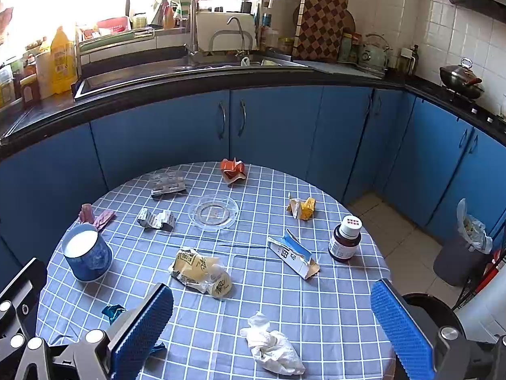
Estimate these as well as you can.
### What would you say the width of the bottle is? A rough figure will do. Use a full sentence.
The span of the bottle from edge to edge is 4 centimetres.

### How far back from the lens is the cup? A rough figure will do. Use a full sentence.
The distance between the lens and the cup is 27 centimetres.

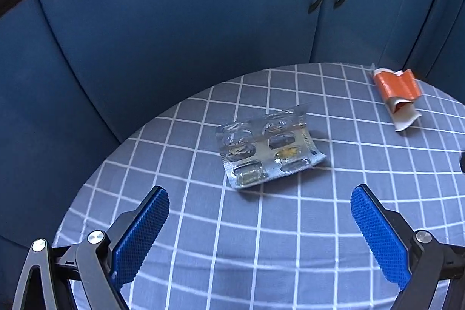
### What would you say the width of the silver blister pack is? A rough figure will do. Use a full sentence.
The span of the silver blister pack from edge to edge is 5 centimetres.

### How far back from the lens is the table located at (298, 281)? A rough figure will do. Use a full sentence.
The distance between the lens and the table is 12 centimetres.

